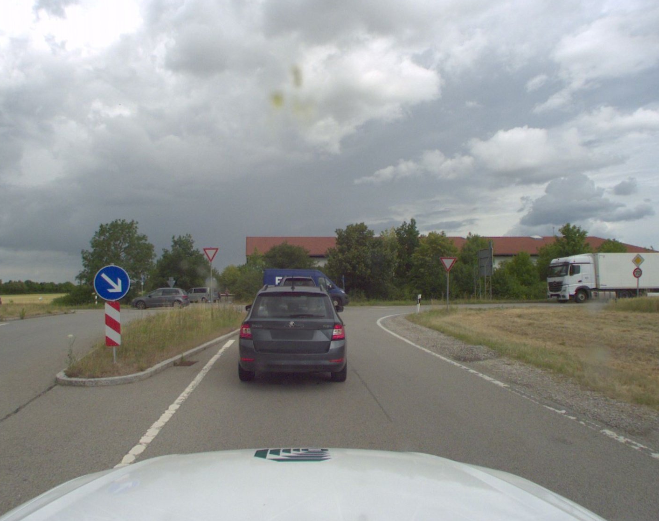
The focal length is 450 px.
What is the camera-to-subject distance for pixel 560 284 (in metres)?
38.9

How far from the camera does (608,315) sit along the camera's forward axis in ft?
69.6

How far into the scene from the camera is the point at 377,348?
10.5 metres

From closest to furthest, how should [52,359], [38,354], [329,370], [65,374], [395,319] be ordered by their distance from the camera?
[329,370] → [65,374] → [52,359] → [38,354] → [395,319]

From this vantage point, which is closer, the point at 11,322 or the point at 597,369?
the point at 597,369

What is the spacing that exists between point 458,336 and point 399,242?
42.4m

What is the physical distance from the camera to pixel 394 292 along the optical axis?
50568 millimetres

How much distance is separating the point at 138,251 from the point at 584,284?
41165 millimetres

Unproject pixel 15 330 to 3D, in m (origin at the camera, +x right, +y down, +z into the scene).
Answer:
(-10.66, 2.32, 14.22)

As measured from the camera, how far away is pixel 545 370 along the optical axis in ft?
26.3

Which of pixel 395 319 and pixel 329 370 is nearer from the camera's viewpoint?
pixel 329 370

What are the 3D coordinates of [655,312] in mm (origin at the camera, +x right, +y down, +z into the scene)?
(14234, 2296, 21435)

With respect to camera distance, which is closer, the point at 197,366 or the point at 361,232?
the point at 197,366

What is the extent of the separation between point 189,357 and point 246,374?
10.1ft

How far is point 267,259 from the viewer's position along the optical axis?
53.7 metres

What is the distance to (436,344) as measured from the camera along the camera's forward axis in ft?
38.0

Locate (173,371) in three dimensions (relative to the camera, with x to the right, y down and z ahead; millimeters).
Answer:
(-2665, 1857, 7357)

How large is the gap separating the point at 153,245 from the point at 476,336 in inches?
1574

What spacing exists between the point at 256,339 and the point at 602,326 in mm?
14630

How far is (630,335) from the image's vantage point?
14.0m

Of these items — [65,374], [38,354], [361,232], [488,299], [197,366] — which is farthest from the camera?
[361,232]

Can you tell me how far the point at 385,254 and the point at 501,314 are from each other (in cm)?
2535

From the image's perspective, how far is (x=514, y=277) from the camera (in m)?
49.1
